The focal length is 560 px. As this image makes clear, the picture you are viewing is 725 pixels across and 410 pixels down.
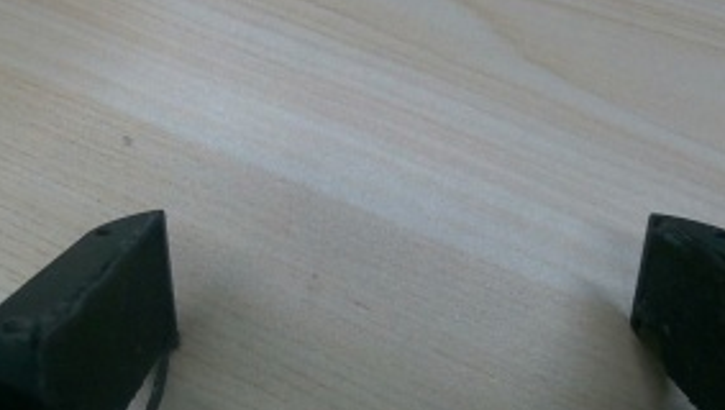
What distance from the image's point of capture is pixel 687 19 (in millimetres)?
140

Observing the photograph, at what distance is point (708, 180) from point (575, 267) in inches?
1.49

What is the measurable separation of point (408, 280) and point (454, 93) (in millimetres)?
47

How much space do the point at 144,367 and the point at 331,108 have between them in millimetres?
68

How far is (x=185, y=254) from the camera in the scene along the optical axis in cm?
10.7

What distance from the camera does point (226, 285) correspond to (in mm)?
105

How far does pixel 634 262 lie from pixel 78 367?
0.097 metres

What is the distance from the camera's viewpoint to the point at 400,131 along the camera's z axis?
122 millimetres

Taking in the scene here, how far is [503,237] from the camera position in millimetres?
110

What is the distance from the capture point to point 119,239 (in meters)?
0.075

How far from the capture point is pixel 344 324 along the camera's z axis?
101mm

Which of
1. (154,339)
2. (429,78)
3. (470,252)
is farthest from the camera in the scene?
(429,78)

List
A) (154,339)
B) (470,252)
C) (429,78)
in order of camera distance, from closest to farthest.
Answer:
(154,339) < (470,252) < (429,78)

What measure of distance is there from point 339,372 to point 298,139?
50mm

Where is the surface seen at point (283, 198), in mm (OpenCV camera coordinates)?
(-16, -1, 114)

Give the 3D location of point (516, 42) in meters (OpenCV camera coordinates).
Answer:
(0.037, -0.040, 0.135)

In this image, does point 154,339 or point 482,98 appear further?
point 482,98

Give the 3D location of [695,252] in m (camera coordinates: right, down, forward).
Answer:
(0.045, 0.006, 0.075)

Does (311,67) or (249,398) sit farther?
(311,67)

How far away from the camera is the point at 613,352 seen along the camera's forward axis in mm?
100

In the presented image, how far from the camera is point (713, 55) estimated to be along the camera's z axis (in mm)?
134

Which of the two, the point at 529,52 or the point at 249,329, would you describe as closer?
the point at 249,329

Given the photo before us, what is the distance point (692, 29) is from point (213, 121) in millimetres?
119
